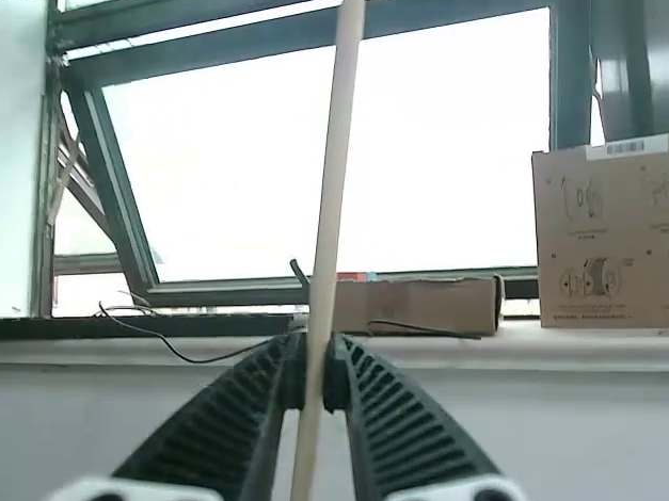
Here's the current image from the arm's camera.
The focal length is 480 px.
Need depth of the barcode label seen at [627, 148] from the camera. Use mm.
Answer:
452 mm
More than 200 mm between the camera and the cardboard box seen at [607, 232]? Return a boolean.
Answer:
true
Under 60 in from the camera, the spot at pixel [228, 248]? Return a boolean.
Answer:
true
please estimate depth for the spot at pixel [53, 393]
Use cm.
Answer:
58.8 cm
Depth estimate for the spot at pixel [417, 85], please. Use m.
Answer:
0.730 m
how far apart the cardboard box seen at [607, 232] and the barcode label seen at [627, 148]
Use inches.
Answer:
3.2 in
